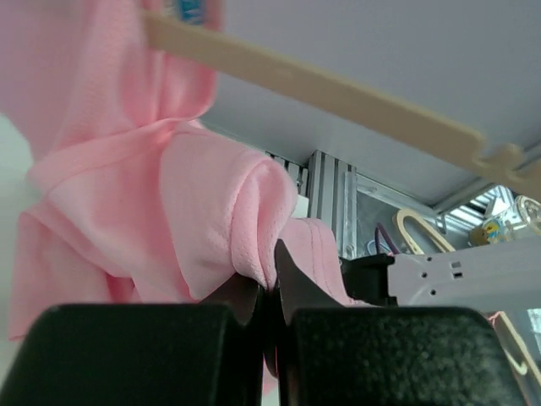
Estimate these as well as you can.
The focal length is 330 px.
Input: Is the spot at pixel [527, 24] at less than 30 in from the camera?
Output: Yes
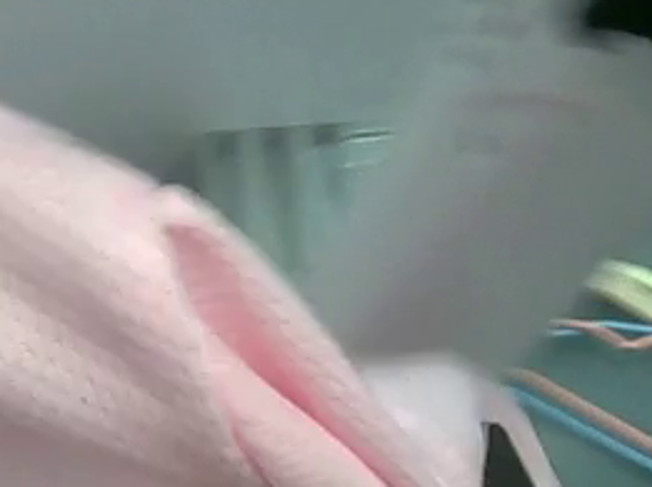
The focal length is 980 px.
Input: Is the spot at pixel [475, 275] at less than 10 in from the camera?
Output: Yes
